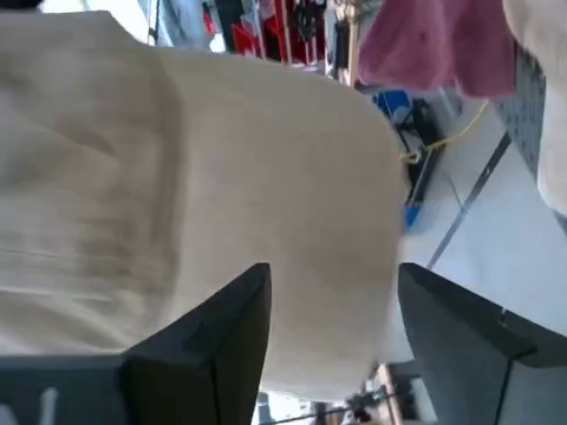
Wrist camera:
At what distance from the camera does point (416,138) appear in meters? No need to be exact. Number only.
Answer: 2.9
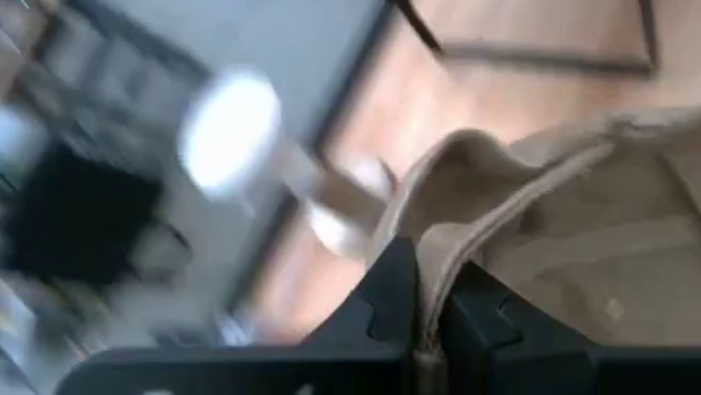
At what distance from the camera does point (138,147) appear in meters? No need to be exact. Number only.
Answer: 2.7
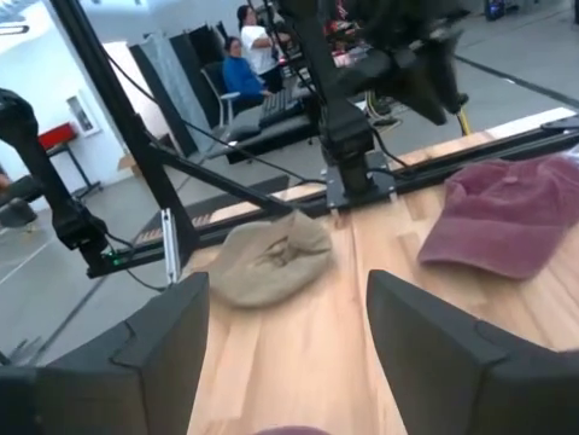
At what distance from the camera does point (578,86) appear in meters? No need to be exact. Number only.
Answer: 3.0
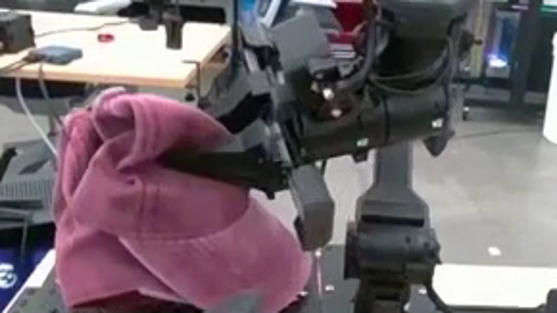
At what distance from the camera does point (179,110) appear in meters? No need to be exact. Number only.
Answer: 0.4
